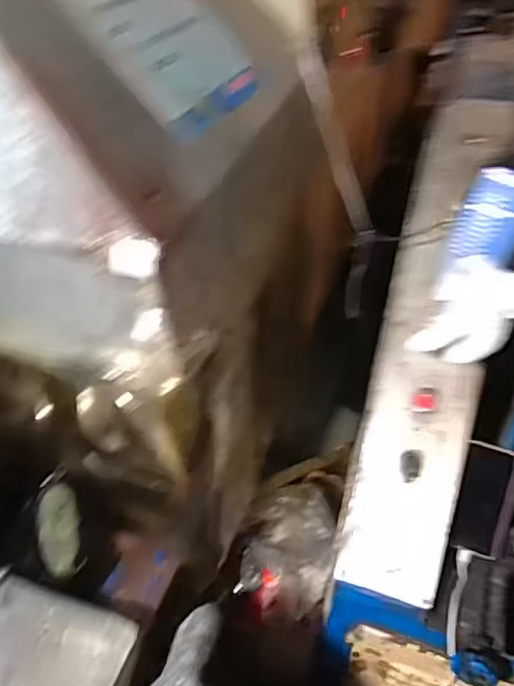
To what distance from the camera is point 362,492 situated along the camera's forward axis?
2.685ft

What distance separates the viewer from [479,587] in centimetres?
83.2

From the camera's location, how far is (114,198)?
0.446 m

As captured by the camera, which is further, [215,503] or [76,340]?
[215,503]

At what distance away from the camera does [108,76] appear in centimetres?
48.9

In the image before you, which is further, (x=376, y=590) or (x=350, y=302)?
(x=350, y=302)

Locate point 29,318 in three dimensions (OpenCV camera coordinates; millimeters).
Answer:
(-226, -24, 559)

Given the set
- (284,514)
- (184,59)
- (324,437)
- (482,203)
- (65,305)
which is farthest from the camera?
(324,437)

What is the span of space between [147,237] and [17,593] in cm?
46.9

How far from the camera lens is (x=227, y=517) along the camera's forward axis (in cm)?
78.4

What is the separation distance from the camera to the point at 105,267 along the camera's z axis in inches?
18.13

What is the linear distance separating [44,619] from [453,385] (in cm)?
59.9

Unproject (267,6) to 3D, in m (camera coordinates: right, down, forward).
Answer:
(0.013, -0.456, 0.770)

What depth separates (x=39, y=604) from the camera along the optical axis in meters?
0.647

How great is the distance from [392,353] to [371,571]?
301 mm

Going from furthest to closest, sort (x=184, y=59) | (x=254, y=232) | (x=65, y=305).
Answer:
1. (x=254, y=232)
2. (x=184, y=59)
3. (x=65, y=305)

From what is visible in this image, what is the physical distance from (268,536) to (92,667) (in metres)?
0.504

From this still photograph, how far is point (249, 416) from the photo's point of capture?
80.3 cm

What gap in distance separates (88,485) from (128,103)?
466 mm

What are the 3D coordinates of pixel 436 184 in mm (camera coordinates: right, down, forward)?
(276, -244, 899)

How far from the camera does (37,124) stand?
436 mm

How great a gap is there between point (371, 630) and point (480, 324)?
1.599 ft

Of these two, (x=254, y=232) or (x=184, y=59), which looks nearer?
(x=184, y=59)
